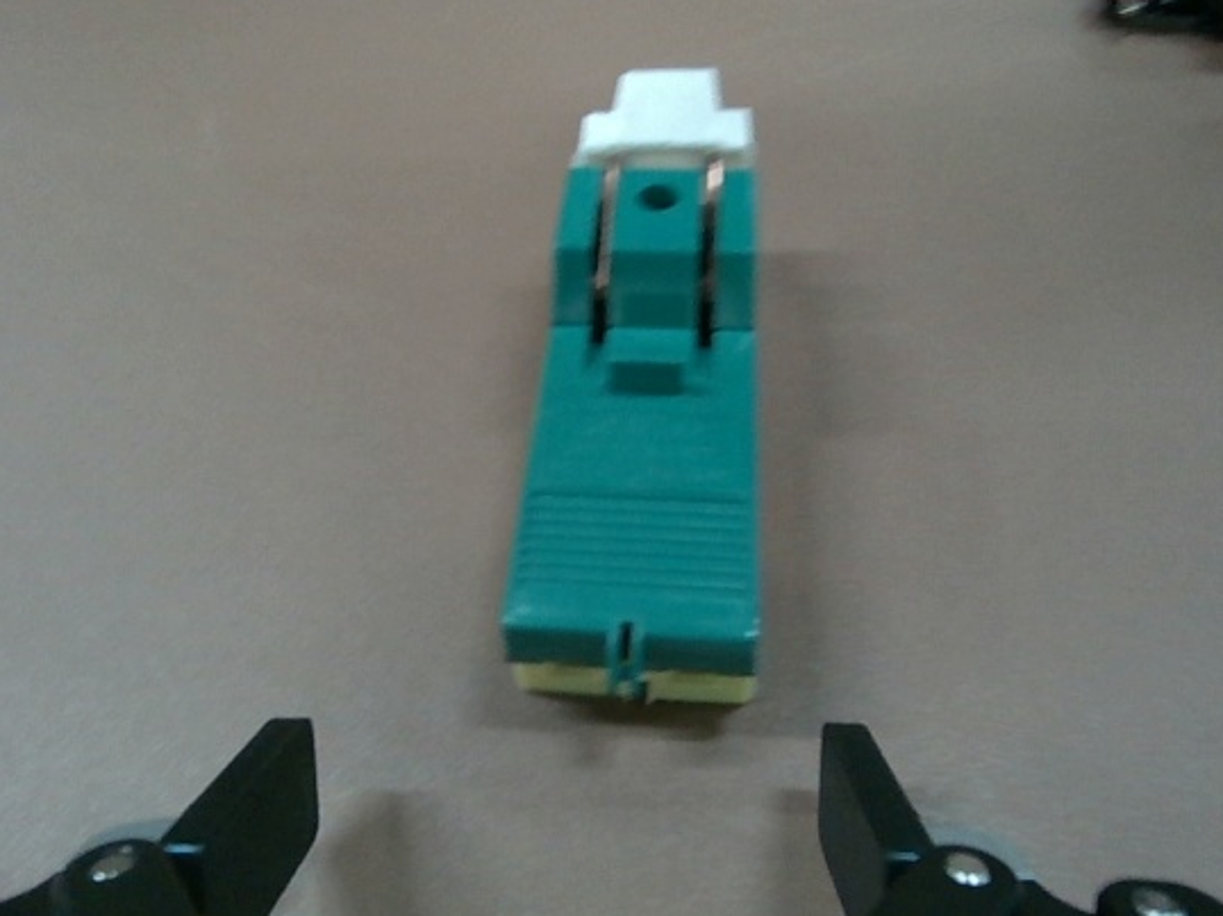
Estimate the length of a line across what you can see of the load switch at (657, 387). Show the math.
Real size: about 4.3 cm
Opposite edges: (539, 387), (758, 387)
Apparent size = 758 - 539 = 219 px
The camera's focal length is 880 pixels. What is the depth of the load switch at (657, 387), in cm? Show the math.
Distance = focal length * real size / apparent size = 880 * 4.3 / 219 = 17.3 cm
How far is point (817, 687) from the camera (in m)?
0.167
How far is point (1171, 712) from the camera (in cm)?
16.2
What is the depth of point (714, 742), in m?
0.162
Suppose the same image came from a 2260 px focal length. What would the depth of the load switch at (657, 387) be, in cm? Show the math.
Distance = focal length * real size / apparent size = 2260 * 4.3 / 219 = 44.4 cm
